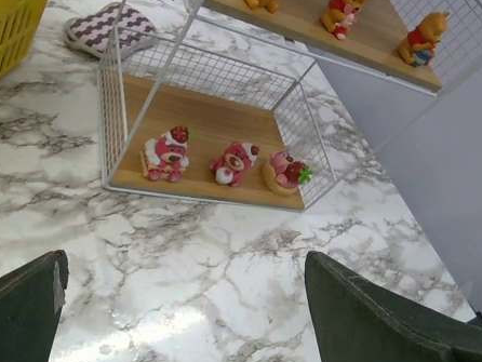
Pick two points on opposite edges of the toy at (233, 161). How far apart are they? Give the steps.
Actual size ≈ 6.2 cm
Opposite edges: (219, 183), (246, 142)
Apparent size = √((246 − 219)² + (183 − 142)²) = 49 px
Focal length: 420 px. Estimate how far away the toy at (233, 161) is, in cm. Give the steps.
Distance from the camera = focal length × actual size / apparent size = 420 × 6.2 / 49 = 53.1 cm
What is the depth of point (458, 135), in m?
0.75
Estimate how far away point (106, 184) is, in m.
0.49
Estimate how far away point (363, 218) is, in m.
0.70
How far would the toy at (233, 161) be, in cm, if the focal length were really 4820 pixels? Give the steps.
Distance from the camera = focal length × actual size / apparent size = 4820 × 6.2 / 49 = 609.9 cm
